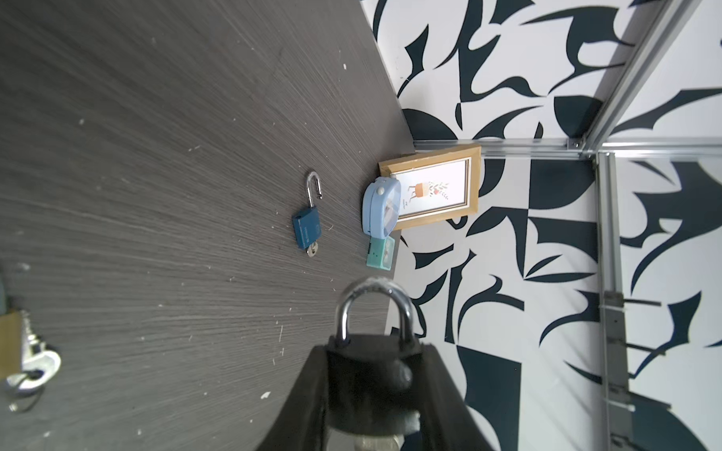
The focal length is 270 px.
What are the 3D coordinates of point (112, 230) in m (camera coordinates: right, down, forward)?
(-0.144, 0.002, 0.162)

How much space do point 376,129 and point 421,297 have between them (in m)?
0.413

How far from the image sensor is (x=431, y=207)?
557 millimetres

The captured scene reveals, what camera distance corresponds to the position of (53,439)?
0.154 m

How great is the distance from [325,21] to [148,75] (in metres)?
0.229

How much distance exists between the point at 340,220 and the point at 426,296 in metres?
0.389

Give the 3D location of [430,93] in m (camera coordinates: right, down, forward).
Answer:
(0.161, -0.285, 0.590)

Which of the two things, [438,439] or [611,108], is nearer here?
[438,439]

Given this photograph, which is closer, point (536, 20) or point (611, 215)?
point (536, 20)

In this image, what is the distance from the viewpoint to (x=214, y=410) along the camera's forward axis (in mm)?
240

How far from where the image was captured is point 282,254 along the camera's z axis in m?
0.295

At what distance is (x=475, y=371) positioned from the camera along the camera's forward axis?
60.0 centimetres

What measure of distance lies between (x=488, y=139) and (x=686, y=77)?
35.0 centimetres

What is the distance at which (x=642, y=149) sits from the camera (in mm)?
563

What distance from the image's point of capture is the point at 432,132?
727 millimetres

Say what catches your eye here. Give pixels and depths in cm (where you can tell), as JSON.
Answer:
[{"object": "black padlock", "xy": [369, 378], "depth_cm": 8.7}, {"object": "key", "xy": [376, 446]}]

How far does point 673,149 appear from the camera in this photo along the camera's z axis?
0.542 m

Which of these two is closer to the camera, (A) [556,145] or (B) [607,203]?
(B) [607,203]
